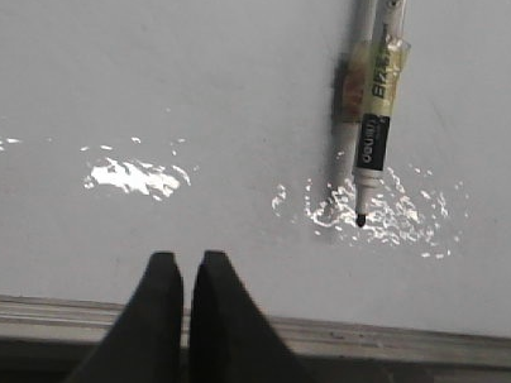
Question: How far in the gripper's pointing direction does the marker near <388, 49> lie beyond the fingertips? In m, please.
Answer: Still 0.208m.

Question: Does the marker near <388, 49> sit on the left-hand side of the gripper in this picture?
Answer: Nope.

